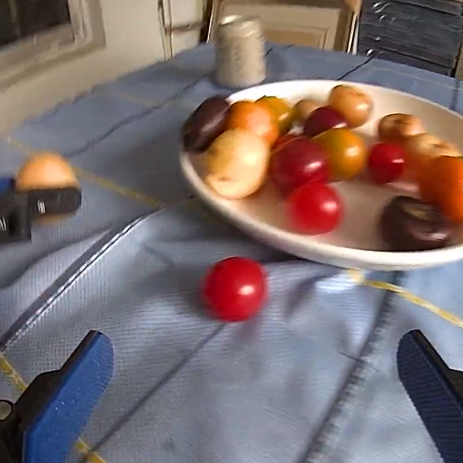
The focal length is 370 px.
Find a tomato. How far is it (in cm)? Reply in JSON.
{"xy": [234, 284], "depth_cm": 16.5}
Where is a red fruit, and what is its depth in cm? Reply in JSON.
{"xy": [386, 158], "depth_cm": 24.0}
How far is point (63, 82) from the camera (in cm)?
105.8
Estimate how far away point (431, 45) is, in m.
1.066
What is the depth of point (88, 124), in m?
0.386
